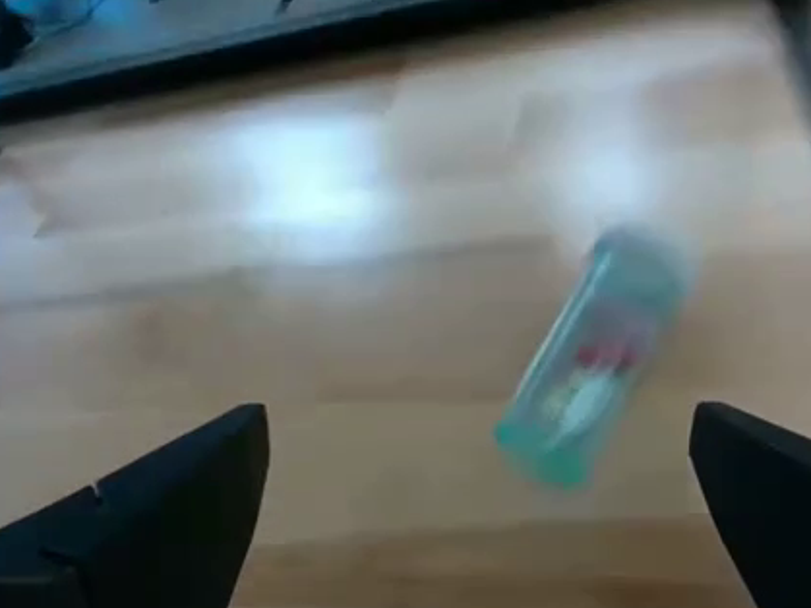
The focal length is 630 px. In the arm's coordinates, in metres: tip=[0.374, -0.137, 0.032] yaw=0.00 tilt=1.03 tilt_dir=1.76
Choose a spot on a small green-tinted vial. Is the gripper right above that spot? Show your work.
Small green-tinted vial: at (591, 384)
Spot straight below the gripper: (541, 523)
Error right in the image ≈ 0.016 m
Error up in the image ≈ 0.031 m
Image right, in the arm's axes = (cos(yaw), sin(yaw)) = (cos(0.00), sin(0.00)) = (1.000, 0.000)
Image up, in the arm's axes = (-sin(yaw), cos(yaw)) = (0.000, 1.000)
Move = error right × image right + error up × image up = 0.016 × (1.000, 0.000) + 0.031 × (0.000, 1.000) = (0.016, 0.031) m
Goal = tip + move = (0.374, -0.137) + (0.016, 0.031) = (0.390, -0.106) m
Length of the move = √(0.016² + 0.031²) = 0.035 m
Lined up (within 0.02 m)? 0.035 ≥ 0.02, so no
